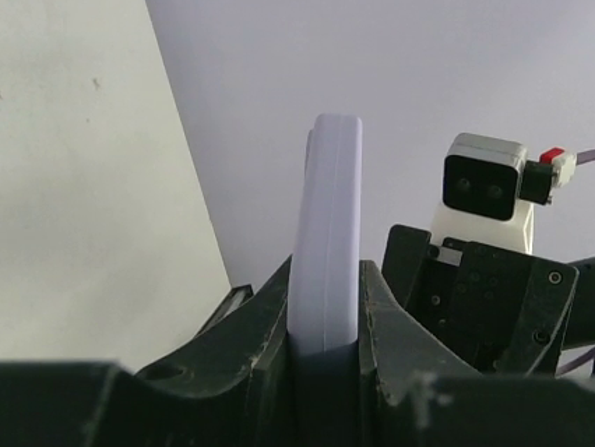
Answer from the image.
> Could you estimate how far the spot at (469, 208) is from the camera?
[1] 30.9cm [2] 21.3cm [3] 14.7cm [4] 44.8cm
[1]
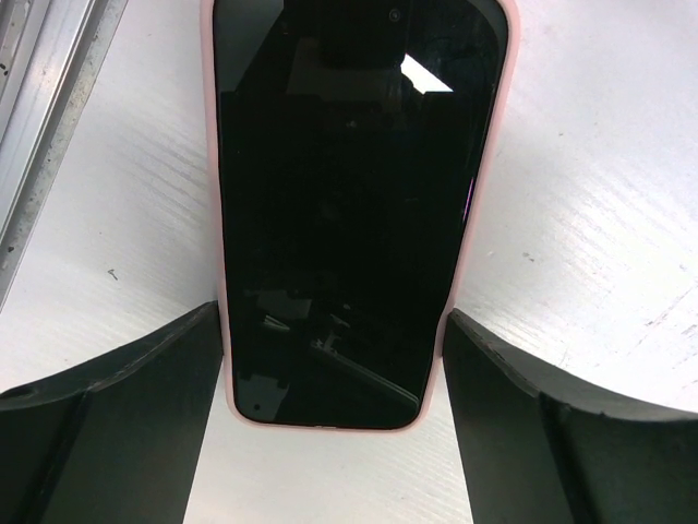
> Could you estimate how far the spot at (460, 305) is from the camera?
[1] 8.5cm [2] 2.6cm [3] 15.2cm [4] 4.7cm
[3]
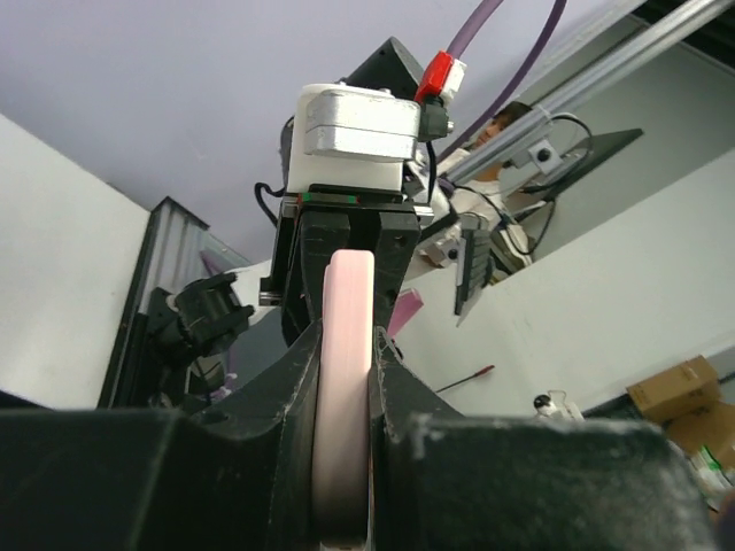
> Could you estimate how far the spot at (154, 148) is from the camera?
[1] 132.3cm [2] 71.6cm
[2]
